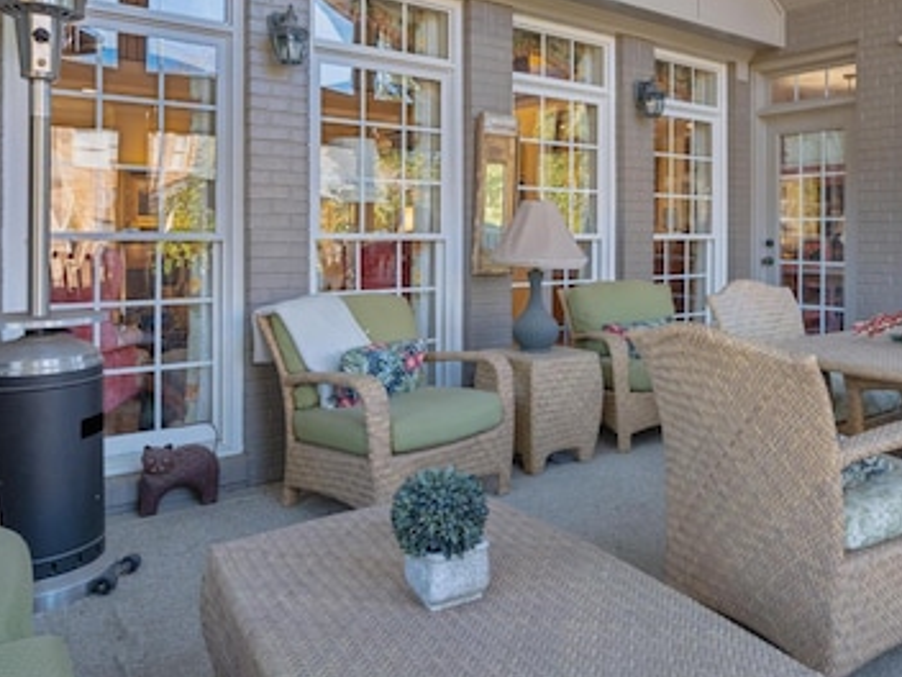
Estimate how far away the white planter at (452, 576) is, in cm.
160.8
